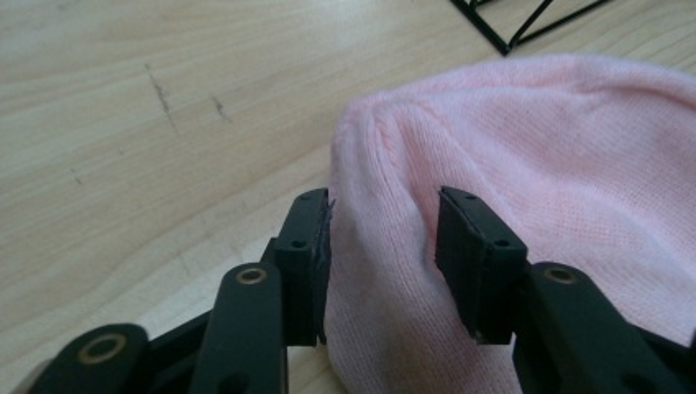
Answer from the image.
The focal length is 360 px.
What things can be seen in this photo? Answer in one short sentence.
A pink knitted fabric item, part of a thin black frame and a black gripper are in view over a light wooden surface.
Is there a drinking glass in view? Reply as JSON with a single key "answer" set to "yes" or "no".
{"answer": "no"}
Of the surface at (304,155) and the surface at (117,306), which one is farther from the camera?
The surface at (304,155).
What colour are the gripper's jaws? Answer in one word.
Black
